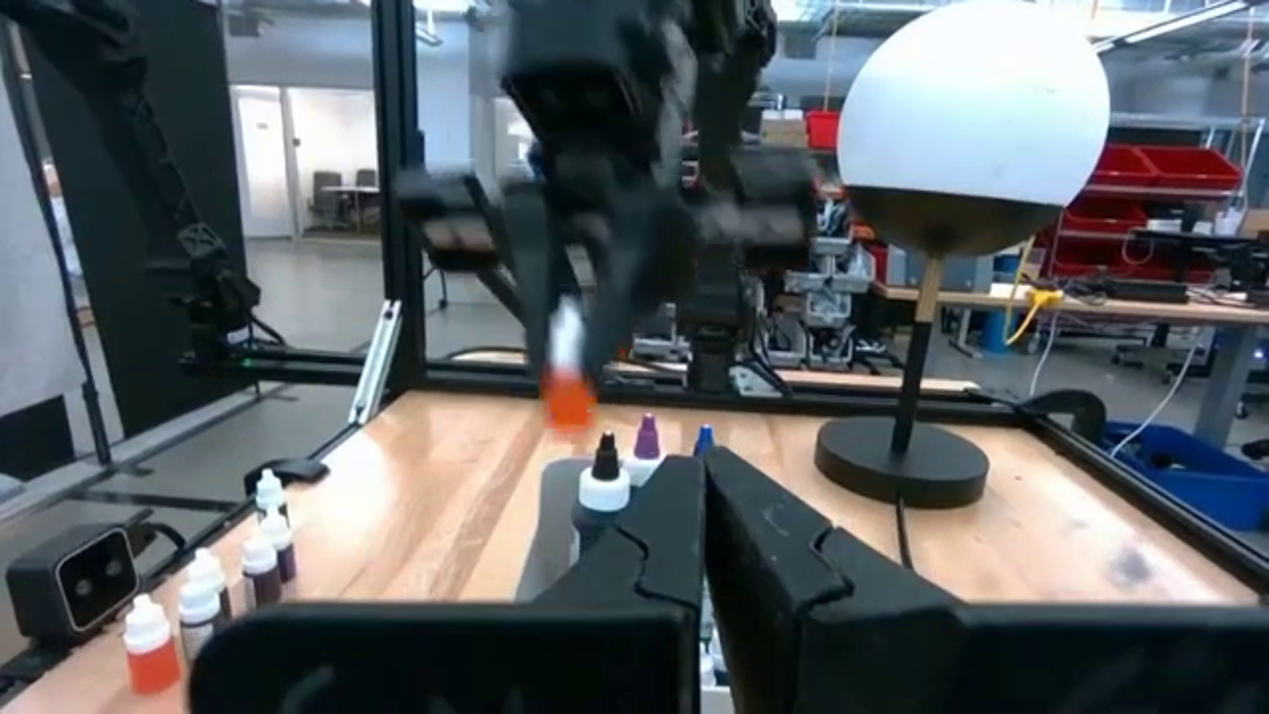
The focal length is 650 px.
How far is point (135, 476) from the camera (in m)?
2.259
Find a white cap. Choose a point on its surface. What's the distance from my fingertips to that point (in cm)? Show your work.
Where the fingertips would meet: pixel (702, 470), depth ≈ 10.9 cm
White cap: pixel (147, 627), depth ≈ 31.1 cm
Ahead = object depth - fingertip depth = 31.1 - 10.9 = 20.2 cm
Right of the fingertips ≈ -25.1 cm
Down from the fingertips ≈ 11.2 cm
Total distance = √(ahead² + right² + down²) = √(20.2² + (-25.1)² + 11.2²) = 34.1 cm
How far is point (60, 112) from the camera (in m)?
2.071
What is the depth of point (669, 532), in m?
0.072
